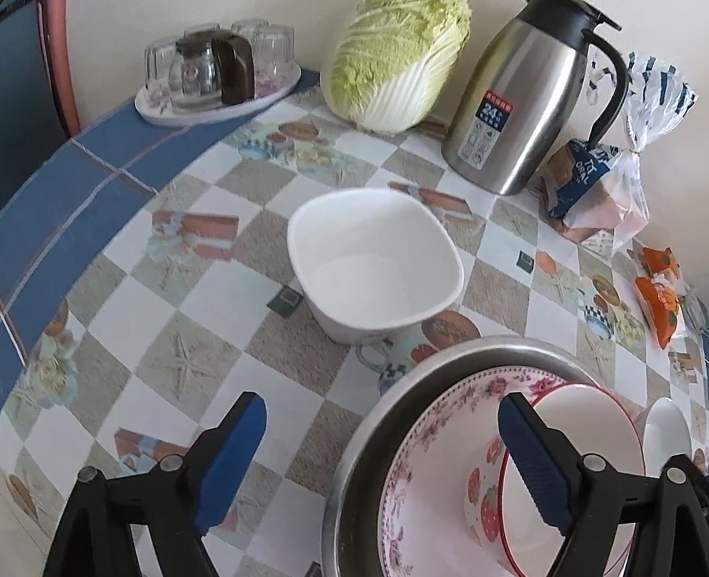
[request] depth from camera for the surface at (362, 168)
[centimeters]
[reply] About 34.5 centimeters from the camera.
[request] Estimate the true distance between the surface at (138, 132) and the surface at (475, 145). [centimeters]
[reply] 44.5 centimeters or so.
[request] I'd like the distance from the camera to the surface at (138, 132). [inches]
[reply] It's roughly 13.4 inches from the lens.
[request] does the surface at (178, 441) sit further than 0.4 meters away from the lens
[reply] no
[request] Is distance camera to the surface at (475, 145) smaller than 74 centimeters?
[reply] yes
